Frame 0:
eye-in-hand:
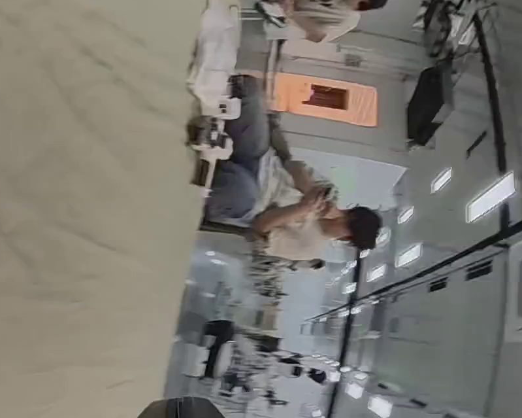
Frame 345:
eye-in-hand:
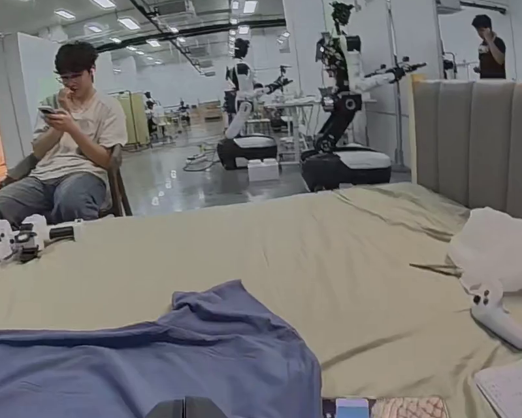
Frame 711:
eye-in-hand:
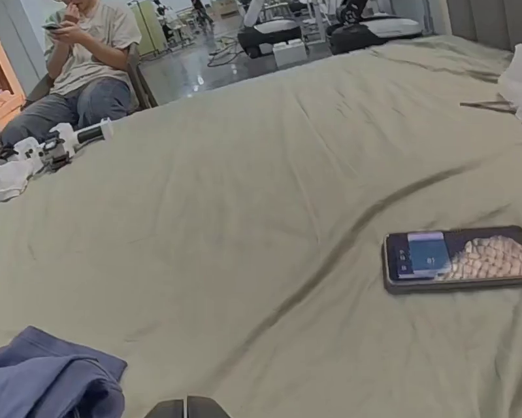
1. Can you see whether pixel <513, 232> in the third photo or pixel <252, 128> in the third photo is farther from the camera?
pixel <252, 128> in the third photo
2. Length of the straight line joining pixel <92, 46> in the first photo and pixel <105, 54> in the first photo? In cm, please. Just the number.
3.0
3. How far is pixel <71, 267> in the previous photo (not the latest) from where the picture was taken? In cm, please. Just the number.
81.3
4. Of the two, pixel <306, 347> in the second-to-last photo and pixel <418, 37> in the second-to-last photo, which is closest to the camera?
pixel <306, 347> in the second-to-last photo
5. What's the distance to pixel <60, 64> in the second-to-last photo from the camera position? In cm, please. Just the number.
153.8
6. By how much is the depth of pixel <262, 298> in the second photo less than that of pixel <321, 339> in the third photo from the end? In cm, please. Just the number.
535.0
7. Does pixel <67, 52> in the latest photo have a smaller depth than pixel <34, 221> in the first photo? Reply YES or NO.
NO
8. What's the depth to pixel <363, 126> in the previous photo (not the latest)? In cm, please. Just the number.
453.8
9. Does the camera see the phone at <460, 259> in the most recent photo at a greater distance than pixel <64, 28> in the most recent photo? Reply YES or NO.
NO
